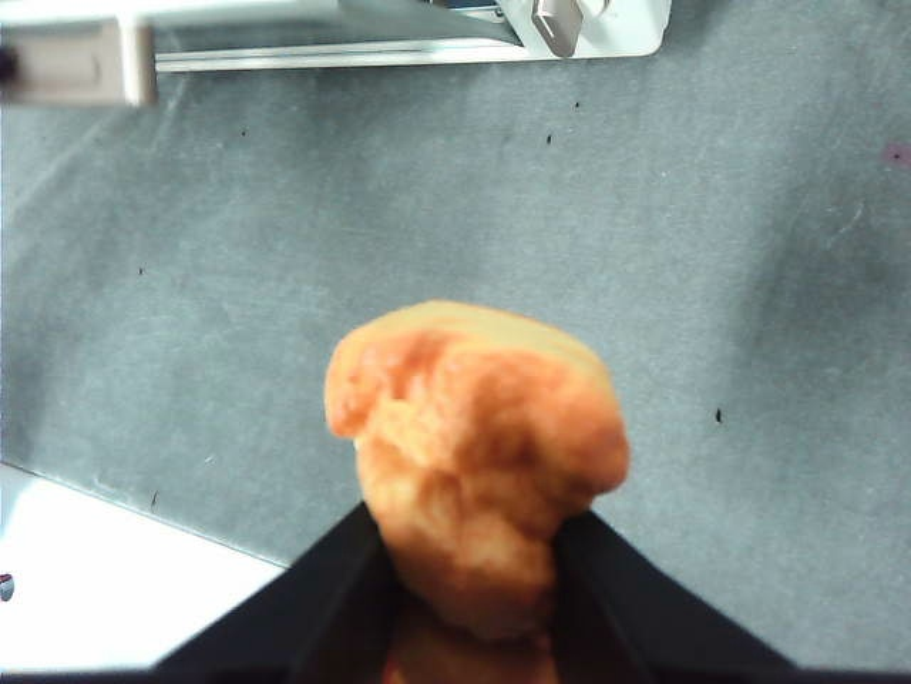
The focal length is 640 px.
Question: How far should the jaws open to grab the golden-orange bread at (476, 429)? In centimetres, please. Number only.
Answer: 3.9

